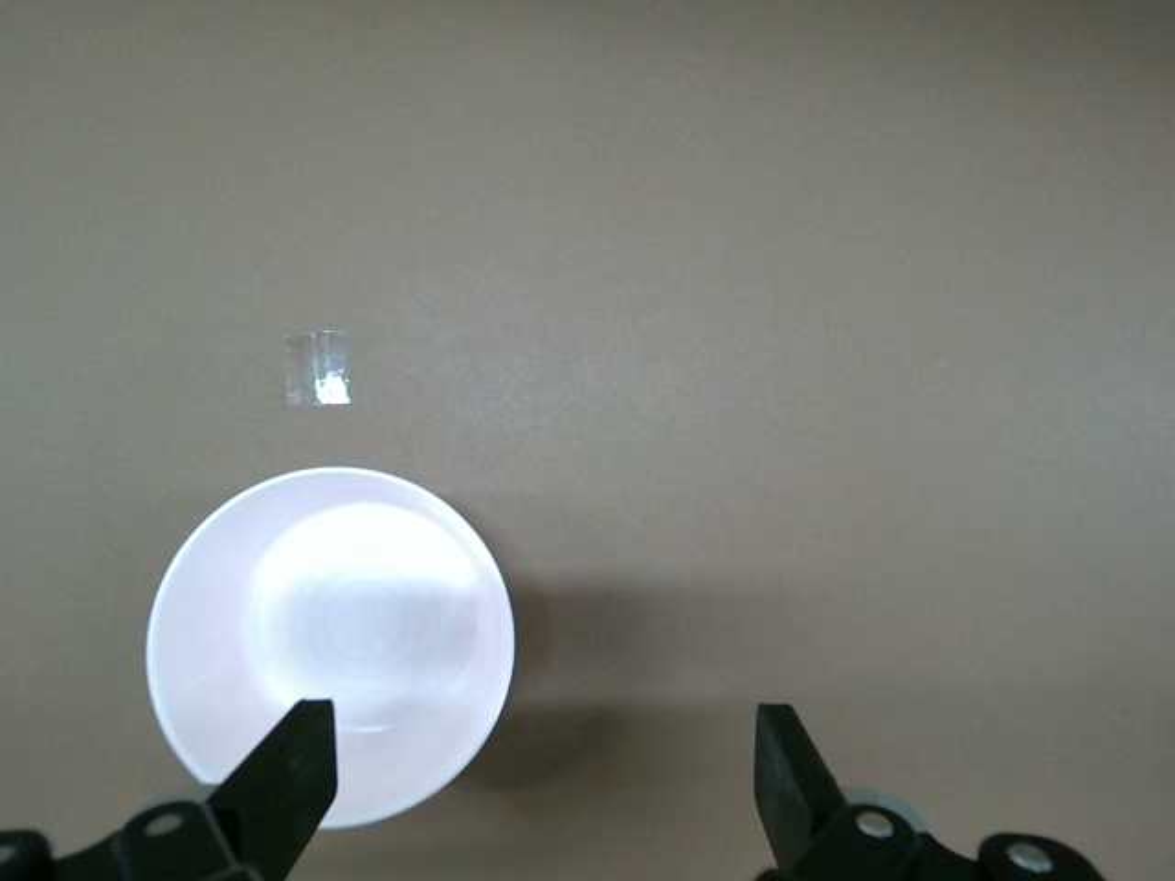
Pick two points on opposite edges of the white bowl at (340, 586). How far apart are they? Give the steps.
Physical span ≈ 12.0 cm
Edges: (164, 579), (501, 704)
Span in the image = sqrt((501 - 164)^2 + (704 - 579)^2) = 359 px
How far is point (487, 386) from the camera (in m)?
0.29
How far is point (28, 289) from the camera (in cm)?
27.6
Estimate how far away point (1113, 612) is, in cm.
30.9
